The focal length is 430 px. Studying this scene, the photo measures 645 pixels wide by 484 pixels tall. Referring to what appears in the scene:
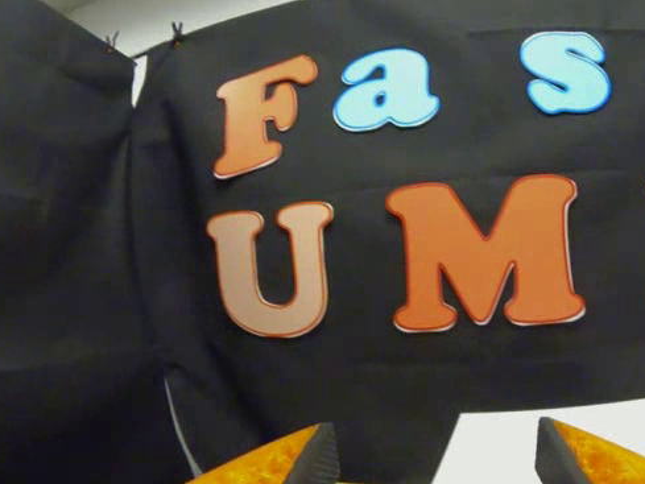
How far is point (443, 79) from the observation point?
0.81 metres

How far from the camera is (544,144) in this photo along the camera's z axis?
708mm

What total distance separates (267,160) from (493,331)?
0.62 meters

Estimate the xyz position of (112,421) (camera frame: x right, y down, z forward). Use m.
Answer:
(-0.487, 0.427, 0.770)

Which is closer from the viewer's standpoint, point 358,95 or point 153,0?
point 358,95

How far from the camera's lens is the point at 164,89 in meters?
1.09

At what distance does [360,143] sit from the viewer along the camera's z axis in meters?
0.84

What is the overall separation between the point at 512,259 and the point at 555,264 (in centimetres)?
8.5

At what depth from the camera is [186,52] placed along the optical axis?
3.687 feet

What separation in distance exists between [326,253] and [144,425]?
63.4 centimetres

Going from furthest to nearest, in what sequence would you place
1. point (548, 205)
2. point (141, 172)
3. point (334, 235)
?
point (141, 172) → point (334, 235) → point (548, 205)

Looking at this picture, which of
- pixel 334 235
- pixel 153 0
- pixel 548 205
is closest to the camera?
pixel 548 205

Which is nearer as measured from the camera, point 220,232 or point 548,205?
point 548,205

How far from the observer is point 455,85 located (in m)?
0.79

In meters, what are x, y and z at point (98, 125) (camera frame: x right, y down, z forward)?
(-0.604, -0.332, 0.957)

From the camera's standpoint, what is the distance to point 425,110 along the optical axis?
80.5cm

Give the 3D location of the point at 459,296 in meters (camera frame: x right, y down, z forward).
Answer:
(0.255, 0.116, 0.754)

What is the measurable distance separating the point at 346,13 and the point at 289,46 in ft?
0.58

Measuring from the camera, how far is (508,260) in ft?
2.37

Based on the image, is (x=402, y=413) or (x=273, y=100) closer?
(x=402, y=413)

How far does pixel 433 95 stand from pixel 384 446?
2.797ft

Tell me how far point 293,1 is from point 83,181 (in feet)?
2.55

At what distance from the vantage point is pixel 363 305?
0.82 metres
